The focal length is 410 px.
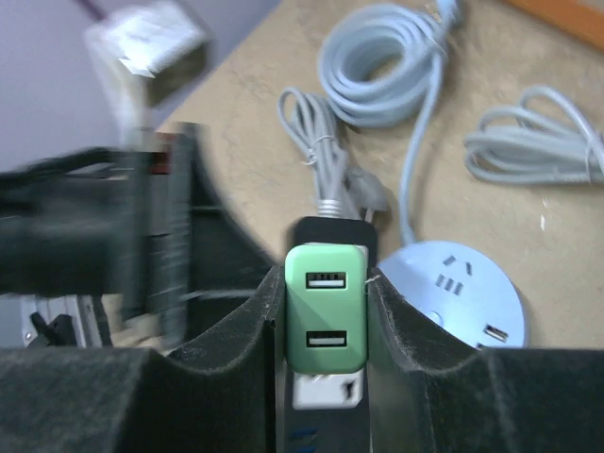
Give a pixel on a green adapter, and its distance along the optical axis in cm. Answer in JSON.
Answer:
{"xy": [326, 307], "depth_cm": 12.4}

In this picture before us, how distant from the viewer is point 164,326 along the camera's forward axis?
0.18m

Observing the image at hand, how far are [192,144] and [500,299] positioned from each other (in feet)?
0.62

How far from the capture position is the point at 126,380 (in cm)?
3.7

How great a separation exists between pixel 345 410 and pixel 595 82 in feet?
0.92

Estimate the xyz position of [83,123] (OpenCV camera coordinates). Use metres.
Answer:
(-0.276, -0.131, 0.541)

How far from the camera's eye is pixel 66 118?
528 mm

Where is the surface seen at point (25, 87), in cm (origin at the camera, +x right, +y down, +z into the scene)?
(-31.2, -15.8, 48.8)

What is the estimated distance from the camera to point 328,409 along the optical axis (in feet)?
0.65

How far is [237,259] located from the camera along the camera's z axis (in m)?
0.20

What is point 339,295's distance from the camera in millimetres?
124

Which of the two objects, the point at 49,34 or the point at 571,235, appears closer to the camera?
the point at 571,235

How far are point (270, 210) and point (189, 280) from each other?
0.701ft

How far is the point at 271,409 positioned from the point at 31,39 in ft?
1.72

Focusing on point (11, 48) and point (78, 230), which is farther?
point (11, 48)

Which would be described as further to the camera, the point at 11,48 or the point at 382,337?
the point at 11,48

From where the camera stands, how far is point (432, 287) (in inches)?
10.06

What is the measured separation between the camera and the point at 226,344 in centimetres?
8.1
